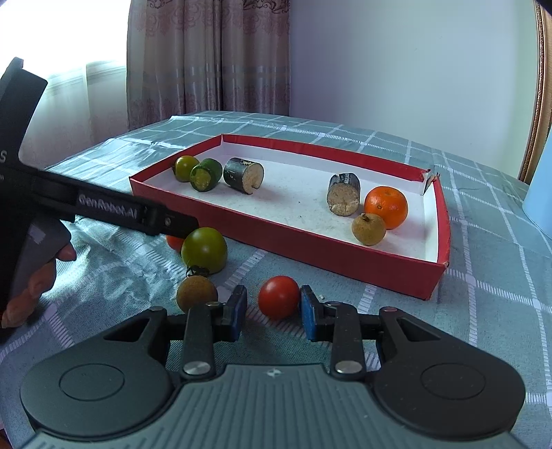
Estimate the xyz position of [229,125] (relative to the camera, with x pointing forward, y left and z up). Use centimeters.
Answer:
(57.9, 10.5, 25.0)

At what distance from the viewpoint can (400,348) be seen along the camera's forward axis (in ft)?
0.198

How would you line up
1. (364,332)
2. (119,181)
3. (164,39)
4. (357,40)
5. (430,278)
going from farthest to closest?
(357,40) → (164,39) → (119,181) → (430,278) → (364,332)

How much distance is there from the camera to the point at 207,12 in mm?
766

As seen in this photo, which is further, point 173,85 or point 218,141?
point 173,85

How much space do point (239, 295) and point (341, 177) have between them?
18.4 centimetres

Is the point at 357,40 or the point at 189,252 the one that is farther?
the point at 357,40

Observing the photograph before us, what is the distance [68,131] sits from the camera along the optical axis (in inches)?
27.85

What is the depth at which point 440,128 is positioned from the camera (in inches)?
33.47

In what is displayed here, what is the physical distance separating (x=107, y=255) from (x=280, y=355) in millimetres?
173

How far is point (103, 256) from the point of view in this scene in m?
0.196

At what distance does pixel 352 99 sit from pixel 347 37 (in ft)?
1.071

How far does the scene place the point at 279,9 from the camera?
3.361ft

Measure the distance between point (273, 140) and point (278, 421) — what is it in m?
0.363

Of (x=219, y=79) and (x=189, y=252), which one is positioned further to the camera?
(x=219, y=79)

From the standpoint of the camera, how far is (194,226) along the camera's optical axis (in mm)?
189

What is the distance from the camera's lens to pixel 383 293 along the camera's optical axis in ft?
0.569

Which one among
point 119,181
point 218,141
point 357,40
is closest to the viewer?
point 119,181

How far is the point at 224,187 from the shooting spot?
0.303m

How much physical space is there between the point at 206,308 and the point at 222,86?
1198 mm

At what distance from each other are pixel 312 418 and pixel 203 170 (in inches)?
10.91

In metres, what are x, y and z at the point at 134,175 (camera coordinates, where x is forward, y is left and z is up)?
(0.263, 0.160, 0.062)

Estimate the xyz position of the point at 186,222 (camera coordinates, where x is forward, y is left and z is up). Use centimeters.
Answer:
(18.0, 6.2, 0.5)
